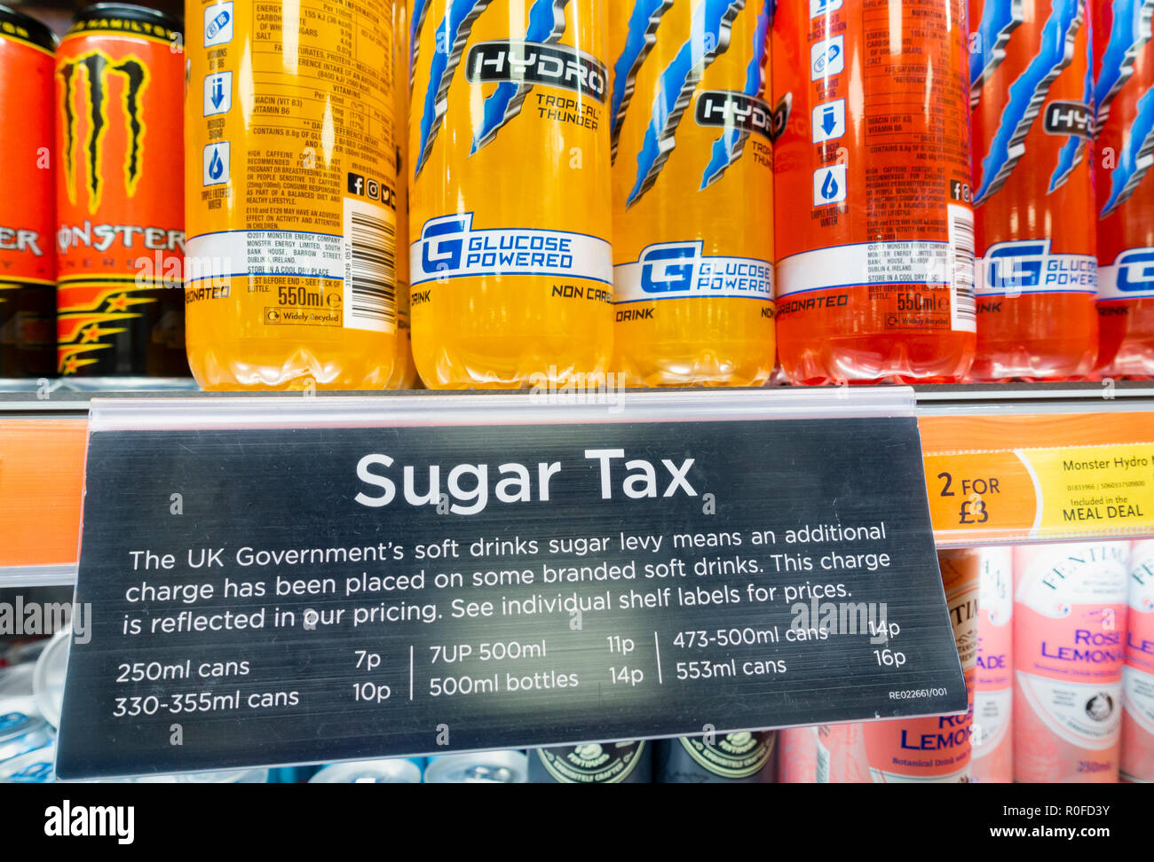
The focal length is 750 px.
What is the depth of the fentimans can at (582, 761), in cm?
31.3
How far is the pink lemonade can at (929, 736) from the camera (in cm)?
30.8
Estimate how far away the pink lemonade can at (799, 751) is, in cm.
34.6
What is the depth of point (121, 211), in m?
0.26
